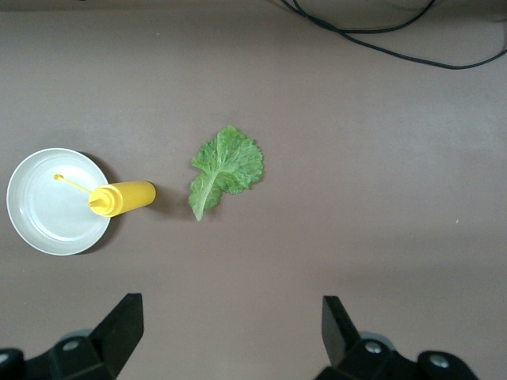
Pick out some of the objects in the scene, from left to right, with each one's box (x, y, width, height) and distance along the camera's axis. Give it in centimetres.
1. white plate: [6, 148, 104, 108], 57.8 cm
2. yellow mustard bottle: [87, 180, 69, 37], 42.9 cm
3. green lettuce leaf: [189, 126, 75, 95], 54.8 cm

